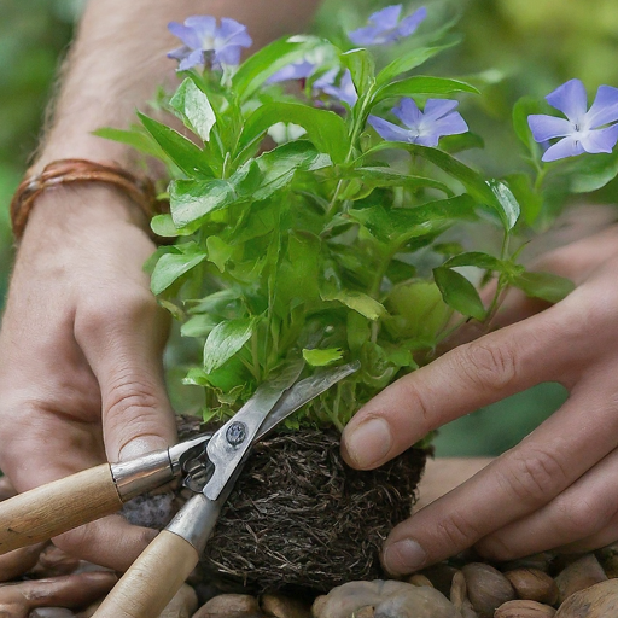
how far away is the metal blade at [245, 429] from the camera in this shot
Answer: ~39.8 cm
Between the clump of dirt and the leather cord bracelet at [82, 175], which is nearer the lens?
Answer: the clump of dirt
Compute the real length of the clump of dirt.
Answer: ~8.4 cm
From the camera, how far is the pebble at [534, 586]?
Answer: ~41.2 cm
